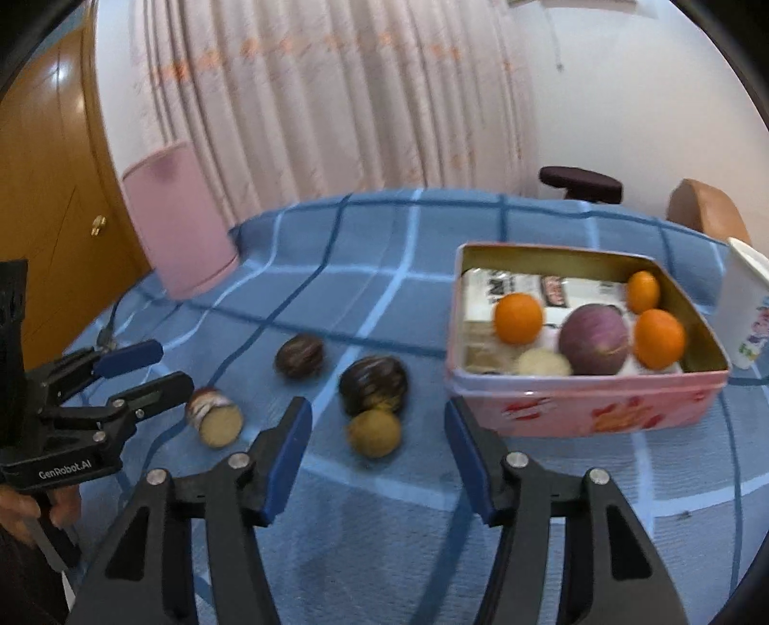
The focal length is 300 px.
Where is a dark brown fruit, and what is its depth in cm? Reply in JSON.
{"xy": [300, 356], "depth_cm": 19.6}
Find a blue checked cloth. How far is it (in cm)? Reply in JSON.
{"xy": [385, 541], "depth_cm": 11.3}
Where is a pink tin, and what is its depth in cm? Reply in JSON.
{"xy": [508, 404], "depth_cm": 12.7}
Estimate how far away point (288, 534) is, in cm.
12.0
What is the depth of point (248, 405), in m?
0.195
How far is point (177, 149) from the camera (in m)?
0.277
